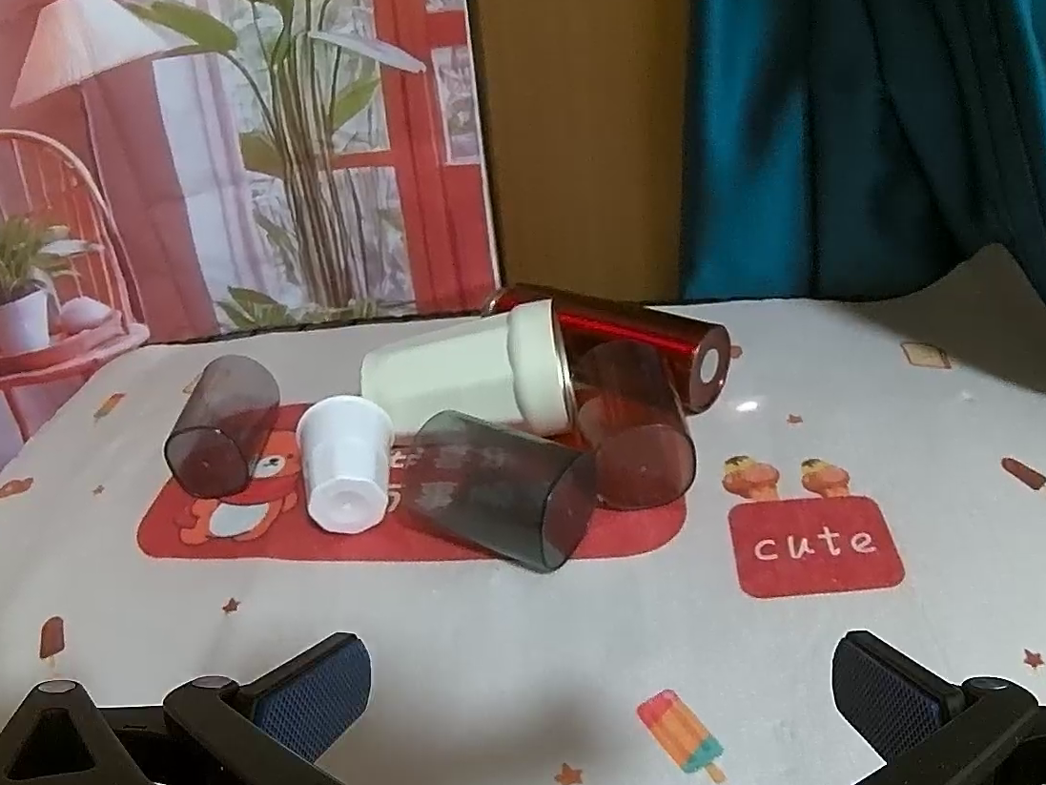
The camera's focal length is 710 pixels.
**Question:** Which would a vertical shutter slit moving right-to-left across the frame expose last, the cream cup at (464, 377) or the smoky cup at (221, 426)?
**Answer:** The smoky cup.

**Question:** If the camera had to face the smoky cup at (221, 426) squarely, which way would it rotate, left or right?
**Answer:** Left.

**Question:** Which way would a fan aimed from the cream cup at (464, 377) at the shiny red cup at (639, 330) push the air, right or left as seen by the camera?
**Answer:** Right.

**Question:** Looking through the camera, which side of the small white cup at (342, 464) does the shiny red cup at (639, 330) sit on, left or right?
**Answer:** Right.

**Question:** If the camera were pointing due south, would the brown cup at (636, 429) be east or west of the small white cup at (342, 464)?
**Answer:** West.

